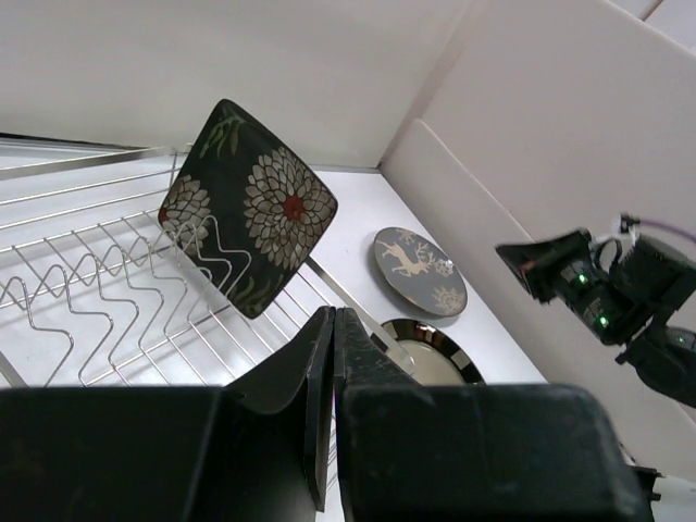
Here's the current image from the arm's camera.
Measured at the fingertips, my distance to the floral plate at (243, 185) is 14.4 inches.
